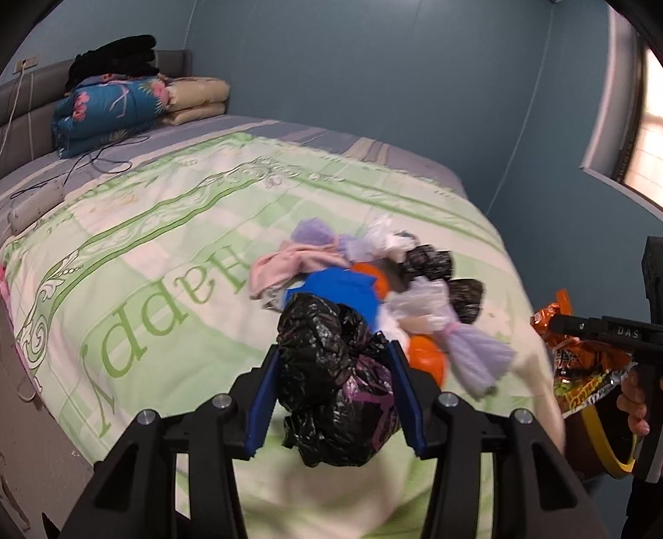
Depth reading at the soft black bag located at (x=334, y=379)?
About 9.2 centimetres
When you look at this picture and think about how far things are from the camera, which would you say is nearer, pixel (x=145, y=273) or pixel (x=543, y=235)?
Pixel (x=145, y=273)
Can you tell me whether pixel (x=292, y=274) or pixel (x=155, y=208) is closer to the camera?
Pixel (x=292, y=274)
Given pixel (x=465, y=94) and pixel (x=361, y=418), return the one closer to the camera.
Pixel (x=361, y=418)
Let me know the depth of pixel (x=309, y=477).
About 14.2 centimetres
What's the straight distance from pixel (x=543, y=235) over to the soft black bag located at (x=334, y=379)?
About 120.8 centimetres
